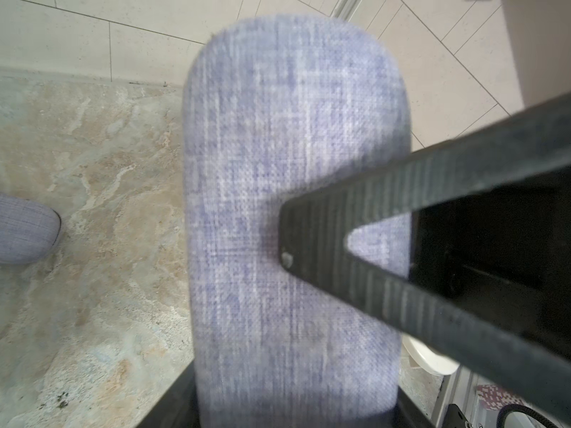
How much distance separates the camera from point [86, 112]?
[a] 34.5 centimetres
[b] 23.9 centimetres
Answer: a
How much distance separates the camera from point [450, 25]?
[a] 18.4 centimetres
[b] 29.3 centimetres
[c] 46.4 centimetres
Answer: c
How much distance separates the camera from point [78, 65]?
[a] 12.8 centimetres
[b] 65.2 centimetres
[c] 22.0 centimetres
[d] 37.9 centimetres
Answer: d
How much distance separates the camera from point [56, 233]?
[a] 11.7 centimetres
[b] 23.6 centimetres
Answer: b
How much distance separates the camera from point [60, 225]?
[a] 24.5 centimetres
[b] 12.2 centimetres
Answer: a
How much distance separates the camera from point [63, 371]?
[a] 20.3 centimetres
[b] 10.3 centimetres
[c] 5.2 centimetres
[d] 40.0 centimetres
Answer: a
